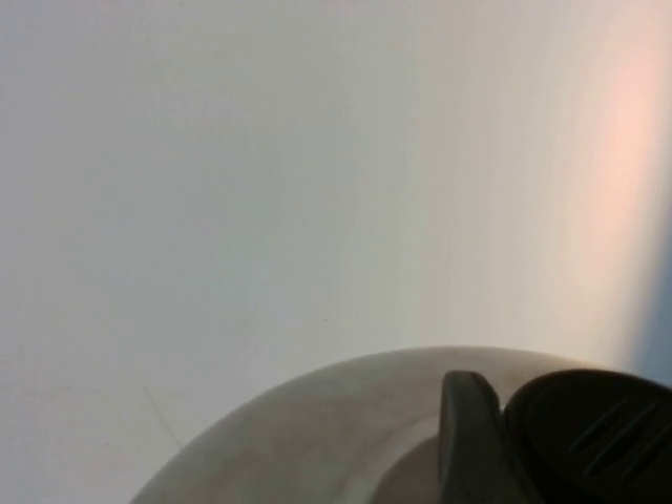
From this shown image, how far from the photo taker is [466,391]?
0.102 meters

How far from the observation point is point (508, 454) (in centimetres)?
8.3
